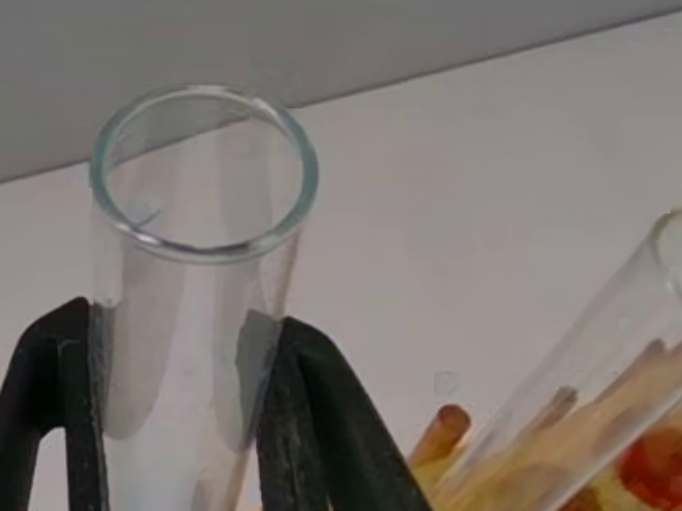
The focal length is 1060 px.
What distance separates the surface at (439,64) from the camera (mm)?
About 456 mm.
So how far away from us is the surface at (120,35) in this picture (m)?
About 0.353 m from the camera.
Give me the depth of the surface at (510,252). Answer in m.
The depth is 0.404 m.
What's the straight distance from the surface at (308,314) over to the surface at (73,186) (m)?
~0.098 m
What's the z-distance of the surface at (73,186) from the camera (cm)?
Roughly 38.4 cm from the viewpoint.
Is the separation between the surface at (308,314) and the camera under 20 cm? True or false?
false
